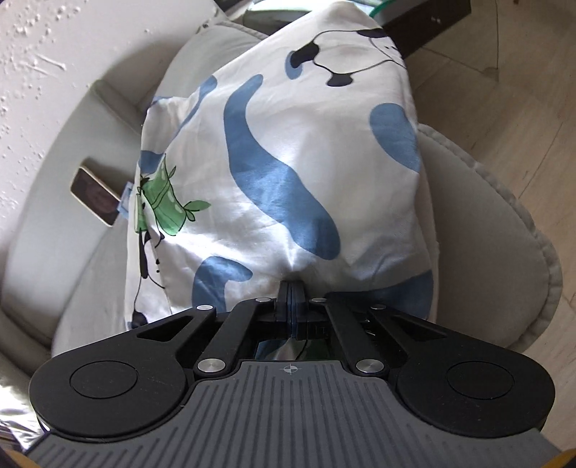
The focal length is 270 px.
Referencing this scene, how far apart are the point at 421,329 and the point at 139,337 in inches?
3.43

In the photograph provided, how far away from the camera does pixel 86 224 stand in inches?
20.89

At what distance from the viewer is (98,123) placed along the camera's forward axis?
17.97 inches

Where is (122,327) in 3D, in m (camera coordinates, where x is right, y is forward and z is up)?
(-0.323, 0.410, -0.175)

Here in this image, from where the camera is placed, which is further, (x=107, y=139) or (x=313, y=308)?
(x=107, y=139)

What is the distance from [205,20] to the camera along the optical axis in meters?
0.517

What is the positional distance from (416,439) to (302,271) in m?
0.091

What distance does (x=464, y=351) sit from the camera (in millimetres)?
59

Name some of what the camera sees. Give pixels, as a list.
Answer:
- cloth (288, 162)

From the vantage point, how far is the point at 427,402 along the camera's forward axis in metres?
0.045

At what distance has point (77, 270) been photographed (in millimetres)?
563

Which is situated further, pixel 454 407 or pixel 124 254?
pixel 124 254

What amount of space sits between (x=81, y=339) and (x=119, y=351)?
0.707 m

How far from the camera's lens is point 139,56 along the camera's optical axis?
19.26 inches

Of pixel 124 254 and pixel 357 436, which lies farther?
pixel 124 254

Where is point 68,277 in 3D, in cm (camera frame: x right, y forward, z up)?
(-64.2, 55.7, -12.4)

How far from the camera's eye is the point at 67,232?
1.684 feet

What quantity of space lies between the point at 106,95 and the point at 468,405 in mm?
743
